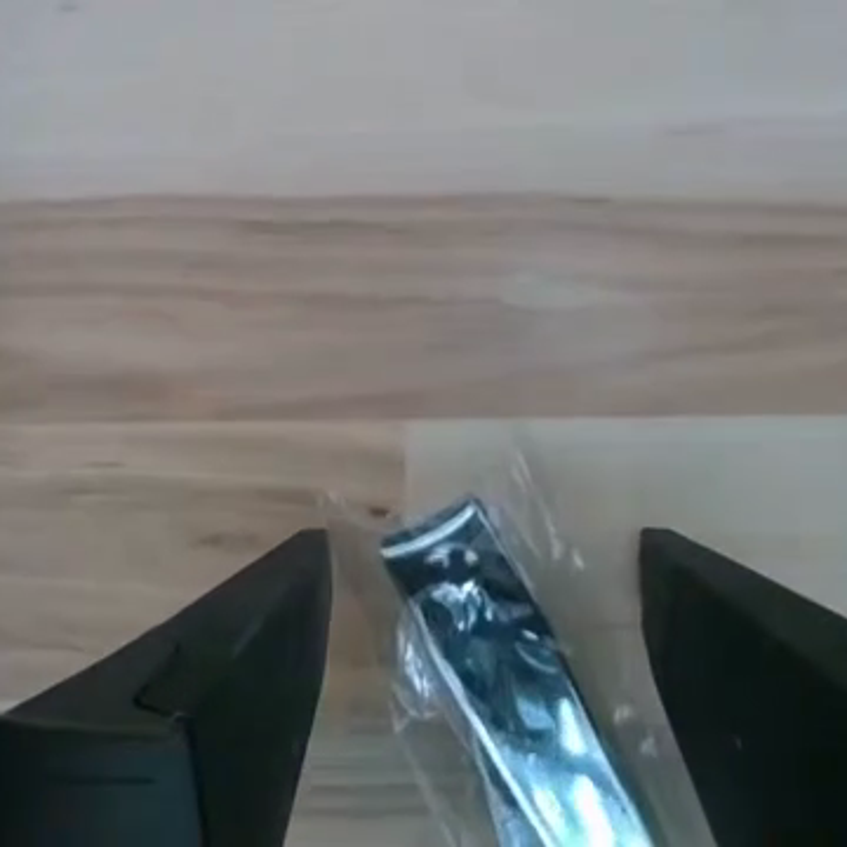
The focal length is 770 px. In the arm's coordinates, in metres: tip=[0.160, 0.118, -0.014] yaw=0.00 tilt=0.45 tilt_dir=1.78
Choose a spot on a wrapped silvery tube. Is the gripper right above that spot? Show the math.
Wrapped silvery tube: at (481, 648)
Where the gripper would land: (499, 561)
Offset right in the picture ≈ -0.003 m
Offset up in the picture ≈ -0.013 m
Picture right, in the arm's axes = (cos(yaw), sin(yaw)) = (cos(0.00), sin(0.00)) = (1.000, 0.000)
Picture up, in the arm's axes = (-sin(yaw), cos(yaw)) = (0.000, 1.000)
Move = offset right * picture right + offset up * picture up = -0.003 * (1.000, 0.000) + (-0.013) * (0.000, 1.000) = (-0.003, -0.013) m
Target = tip + move = (0.160, 0.118) + (-0.003, -0.013) = (0.157, 0.105) m
Length of the move = sqrt((-0.003)^2 + (-0.013)^2) = 0.013 m
Lined up (within 0.02 m)? 0.013 < 0.02, so yes
